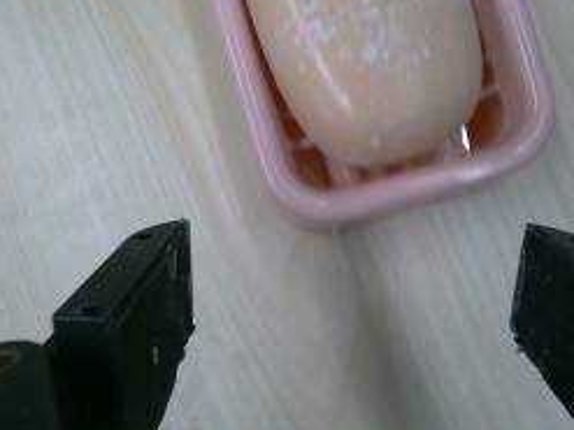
range to the spot at pixel (277,287) ... 17.0 cm
dish visible ... Yes
distance from the spot at pixel (503,289) to the soap at (359,43) ... 9.6 cm
